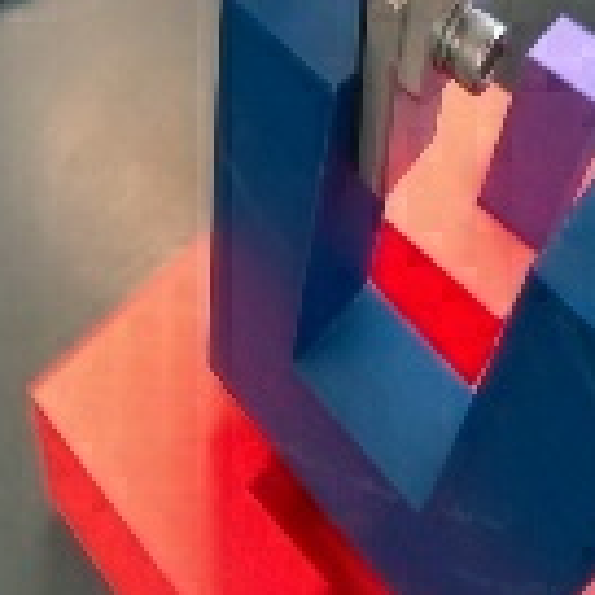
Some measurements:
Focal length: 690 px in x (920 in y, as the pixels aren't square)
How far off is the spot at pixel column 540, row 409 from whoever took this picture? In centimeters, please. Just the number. 11.6
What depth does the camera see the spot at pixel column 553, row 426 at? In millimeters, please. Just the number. 115
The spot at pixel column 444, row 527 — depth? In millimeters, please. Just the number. 148
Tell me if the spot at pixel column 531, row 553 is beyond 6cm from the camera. Yes
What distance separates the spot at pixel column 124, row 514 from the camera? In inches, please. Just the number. 7.6
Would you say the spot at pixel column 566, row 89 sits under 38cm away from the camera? Yes
